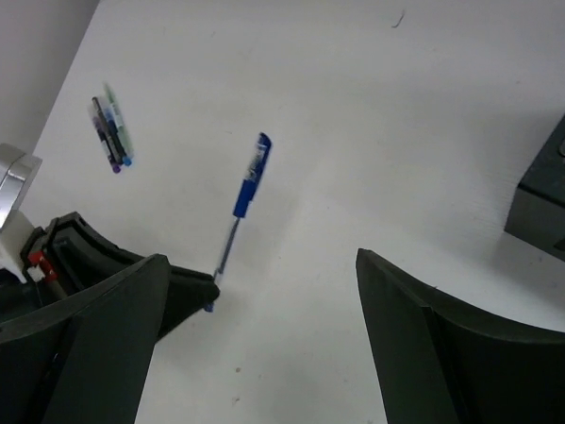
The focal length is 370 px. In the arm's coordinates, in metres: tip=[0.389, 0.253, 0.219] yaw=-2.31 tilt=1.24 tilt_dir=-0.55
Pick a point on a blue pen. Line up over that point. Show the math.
Blue pen: at (257, 169)
Going straight down, the gripper lands at: (378, 297)
Error right in the picture ≈ -0.108 m
Error up in the picture ≈ 0.133 m
Picture right, in the arm's axes = (cos(yaw), sin(yaw)) = (cos(-2.31), sin(-2.31)) = (-0.674, -0.739)
Picture up, in the arm's axes = (-sin(yaw), cos(yaw)) = (0.739, -0.674)
Move = error right × picture right + error up × picture up = -0.108 × (-0.674, -0.739) + 0.133 × (0.739, -0.674) = (0.171, -0.010) m
Target = tip + move = (0.389, 0.253) + (0.171, -0.010) = (0.560, 0.243) m
Length of the move = √(0.171² + (-0.010)²) = 0.171 m
Lined up already (within 0.02 m)? 0.171 ≥ 0.02, so no
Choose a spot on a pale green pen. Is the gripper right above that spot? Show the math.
Pale green pen: at (121, 128)
Going straight down, the gripper lands at: (378, 297)
Error right in the picture ≈ -0.330 m
Error up in the picture ≈ 0.245 m
Picture right, in the arm's axes = (cos(yaw), sin(yaw)) = (cos(-2.31), sin(-2.31)) = (-0.674, -0.739)
Picture up, in the arm's axes = (-sin(yaw), cos(yaw)) = (0.739, -0.674)
Move = error right × picture right + error up × picture up = -0.330 × (-0.674, -0.739) + 0.245 × (0.739, -0.674) = (0.403, 0.079) m
Target = tip + move = (0.389, 0.253) + (0.403, 0.079) = (0.792, 0.332) m
Length of the move = √(0.403² + 0.079²) = 0.411 m
Lined up (within 0.02 m)? 0.411 ≥ 0.02, so no
